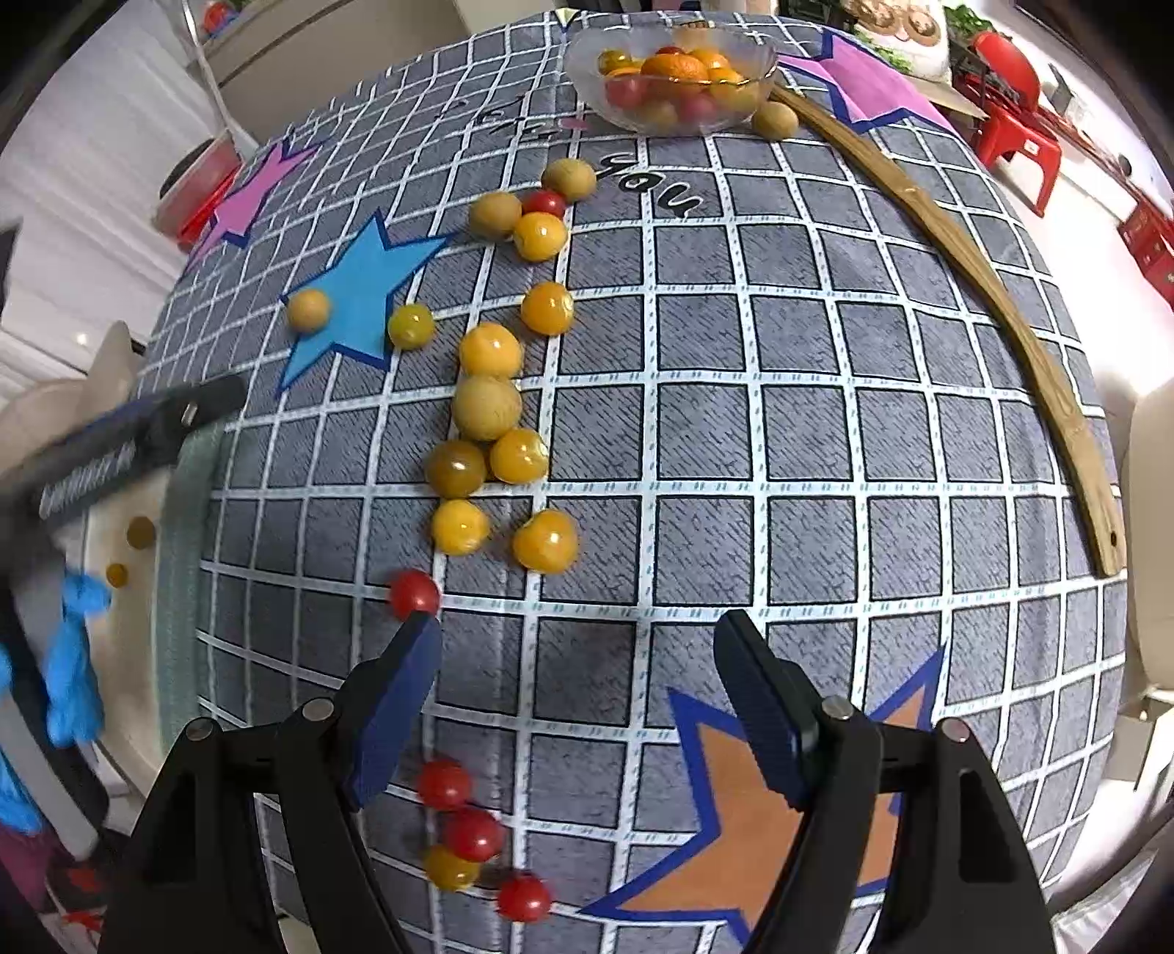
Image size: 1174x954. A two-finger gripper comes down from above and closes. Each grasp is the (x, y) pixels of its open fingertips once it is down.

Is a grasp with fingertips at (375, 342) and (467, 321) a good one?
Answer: Yes

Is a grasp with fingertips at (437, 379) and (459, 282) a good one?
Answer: No

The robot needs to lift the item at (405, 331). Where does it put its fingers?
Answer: [[407, 383], [427, 289]]

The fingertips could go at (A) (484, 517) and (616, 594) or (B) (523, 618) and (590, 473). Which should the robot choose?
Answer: B

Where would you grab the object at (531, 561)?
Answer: [[525, 600], [576, 485]]

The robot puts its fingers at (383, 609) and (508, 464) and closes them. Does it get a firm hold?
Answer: No

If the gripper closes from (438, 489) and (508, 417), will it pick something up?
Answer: No

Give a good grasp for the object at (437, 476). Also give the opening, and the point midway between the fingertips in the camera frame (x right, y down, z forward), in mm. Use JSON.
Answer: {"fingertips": [[414, 546], [558, 396]], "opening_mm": 78, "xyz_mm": [-34, -11, 163]}

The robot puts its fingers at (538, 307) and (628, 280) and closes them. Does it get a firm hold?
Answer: No

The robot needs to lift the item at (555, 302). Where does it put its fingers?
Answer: [[502, 340], [600, 296]]

